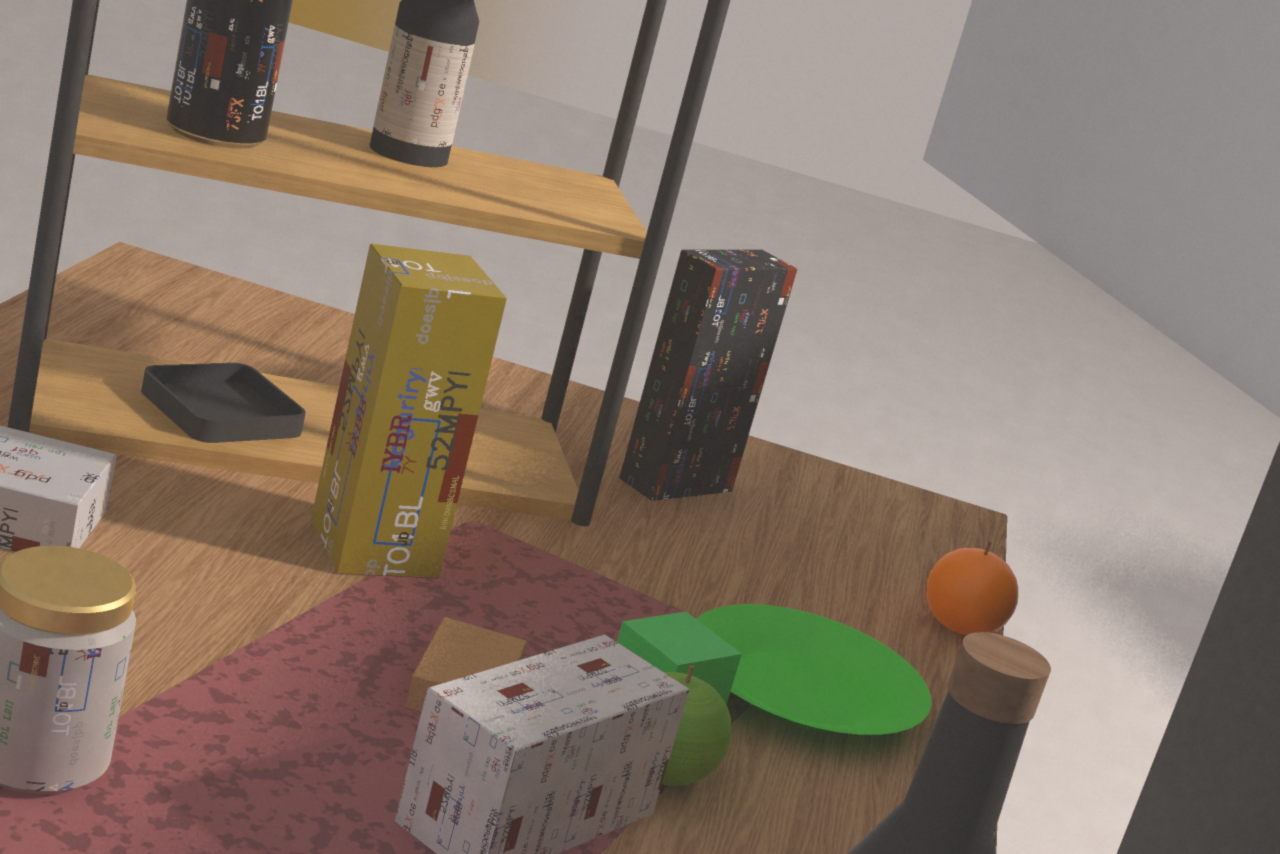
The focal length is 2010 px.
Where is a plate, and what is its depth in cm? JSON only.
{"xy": [819, 671], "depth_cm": 129.9}
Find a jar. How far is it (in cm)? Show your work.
Pixel: (61, 665)
Edge pixels: (67, 791), (68, 547)
Size in the image = √((68 − 67)² + (791 − 547)²) = 244 px
True size ≈ 11.7 cm
Depth = focal length × true size / size in the image = 2010 × 11.7 / 244 = 96.4 cm
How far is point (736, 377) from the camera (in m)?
1.505
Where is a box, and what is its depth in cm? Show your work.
Pixel: (406, 411)
Edge pixels: (373, 574), (442, 252)
Size in the image = √((442 − 373)² + (574 − 252)²) = 329 px
True size ≈ 20.8 cm
Depth = focal length × true size / size in the image = 2010 × 20.8 / 329 = 127.1 cm
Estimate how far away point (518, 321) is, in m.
3.765
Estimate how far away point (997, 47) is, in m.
5.841
